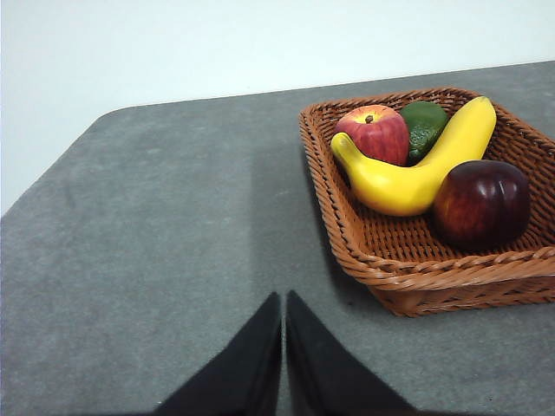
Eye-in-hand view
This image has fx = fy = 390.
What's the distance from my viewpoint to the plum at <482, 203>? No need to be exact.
Roughly 0.26 metres.
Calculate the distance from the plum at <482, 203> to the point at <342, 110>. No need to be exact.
Roughly 0.21 metres.
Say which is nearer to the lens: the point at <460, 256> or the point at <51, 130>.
The point at <460, 256>.
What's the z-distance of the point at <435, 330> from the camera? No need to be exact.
Roughly 0.25 metres.
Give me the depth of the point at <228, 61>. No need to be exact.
Roughly 0.67 metres.
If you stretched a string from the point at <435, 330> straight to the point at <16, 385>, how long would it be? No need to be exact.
Roughly 0.26 metres.
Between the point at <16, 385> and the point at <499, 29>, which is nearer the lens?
The point at <16, 385>.
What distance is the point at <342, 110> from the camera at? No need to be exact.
Roughly 0.43 metres.
